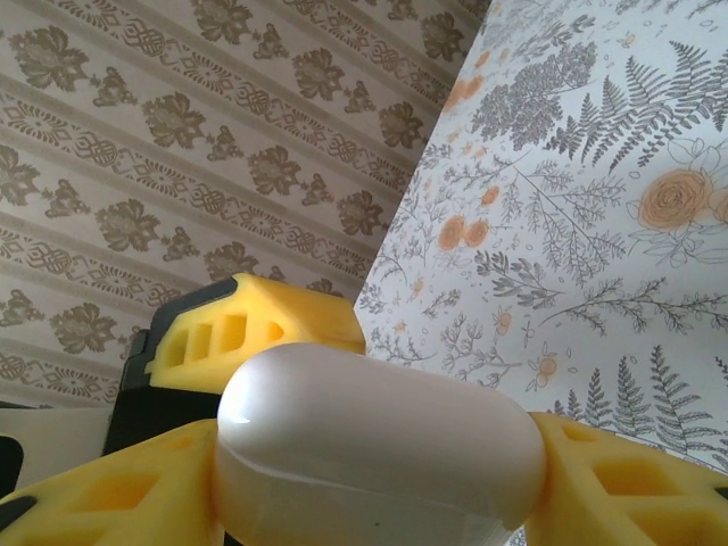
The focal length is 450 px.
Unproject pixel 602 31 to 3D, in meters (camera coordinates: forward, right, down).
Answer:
(0.377, 0.202, -0.207)

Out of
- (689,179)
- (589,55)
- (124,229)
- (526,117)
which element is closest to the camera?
(689,179)

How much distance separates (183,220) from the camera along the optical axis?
1.864ft

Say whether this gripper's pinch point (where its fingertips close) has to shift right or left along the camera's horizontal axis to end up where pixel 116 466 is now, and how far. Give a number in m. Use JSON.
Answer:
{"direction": "left", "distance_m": 0.042}

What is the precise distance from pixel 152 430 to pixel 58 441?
33 millimetres

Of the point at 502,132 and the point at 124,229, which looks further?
the point at 124,229

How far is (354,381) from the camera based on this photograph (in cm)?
7.2

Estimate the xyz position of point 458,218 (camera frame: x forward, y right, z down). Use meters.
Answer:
(0.460, 0.095, -0.056)

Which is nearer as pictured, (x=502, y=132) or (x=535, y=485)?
(x=535, y=485)

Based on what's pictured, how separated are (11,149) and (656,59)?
24.69 inches

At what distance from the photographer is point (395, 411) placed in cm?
7.1

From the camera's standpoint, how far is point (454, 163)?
1.673 feet

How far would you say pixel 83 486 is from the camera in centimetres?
7.0

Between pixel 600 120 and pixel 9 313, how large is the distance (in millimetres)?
647

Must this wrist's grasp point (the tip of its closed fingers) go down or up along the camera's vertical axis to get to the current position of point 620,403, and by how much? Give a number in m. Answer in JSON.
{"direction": "down", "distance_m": 0.038}

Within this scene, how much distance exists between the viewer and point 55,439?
0.14m

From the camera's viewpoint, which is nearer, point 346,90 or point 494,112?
point 494,112

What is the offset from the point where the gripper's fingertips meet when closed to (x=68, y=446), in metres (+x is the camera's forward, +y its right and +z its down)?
(0.044, -0.094, 0.019)

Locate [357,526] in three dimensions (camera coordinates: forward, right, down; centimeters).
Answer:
(7.2, -0.2, 4.1)

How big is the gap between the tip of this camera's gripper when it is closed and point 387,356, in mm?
390

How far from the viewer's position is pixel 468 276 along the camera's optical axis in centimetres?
41.1

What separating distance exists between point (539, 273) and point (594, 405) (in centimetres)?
10.9

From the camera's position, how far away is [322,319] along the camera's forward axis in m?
0.10

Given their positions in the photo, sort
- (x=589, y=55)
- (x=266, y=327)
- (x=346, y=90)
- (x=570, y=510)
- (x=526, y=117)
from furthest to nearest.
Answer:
1. (x=346, y=90)
2. (x=526, y=117)
3. (x=589, y=55)
4. (x=266, y=327)
5. (x=570, y=510)

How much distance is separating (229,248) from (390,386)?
21.96 inches

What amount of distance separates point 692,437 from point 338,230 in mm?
498

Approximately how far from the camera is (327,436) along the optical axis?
0.221ft
